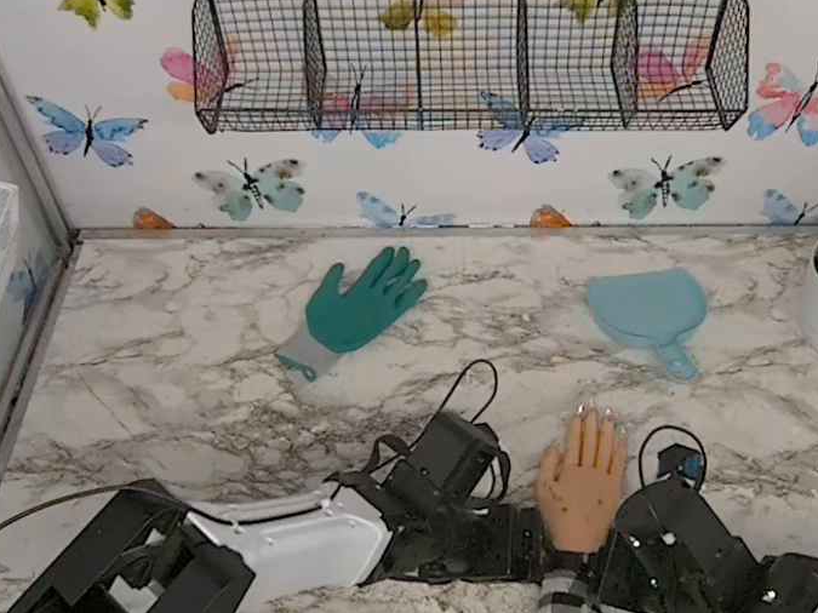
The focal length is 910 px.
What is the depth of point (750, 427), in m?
1.054
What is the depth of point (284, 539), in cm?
56.4
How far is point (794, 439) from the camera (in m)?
1.036
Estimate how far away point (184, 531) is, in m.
0.522
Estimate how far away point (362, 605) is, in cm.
91.2
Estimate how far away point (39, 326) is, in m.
1.194
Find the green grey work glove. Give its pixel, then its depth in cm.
(339, 320), 113.5 cm
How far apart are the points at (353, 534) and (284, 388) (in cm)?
47.6
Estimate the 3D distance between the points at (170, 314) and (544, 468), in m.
0.513
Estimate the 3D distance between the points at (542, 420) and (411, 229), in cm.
36.5
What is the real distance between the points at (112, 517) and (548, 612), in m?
0.470
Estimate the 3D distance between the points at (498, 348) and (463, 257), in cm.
15.6
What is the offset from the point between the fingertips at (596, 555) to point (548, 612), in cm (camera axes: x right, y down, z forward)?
-4.8, 4.8, -1.9
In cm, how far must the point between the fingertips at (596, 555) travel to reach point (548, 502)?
9.0
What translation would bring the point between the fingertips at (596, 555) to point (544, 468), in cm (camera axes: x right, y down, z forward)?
-3.8, -6.5, 11.0
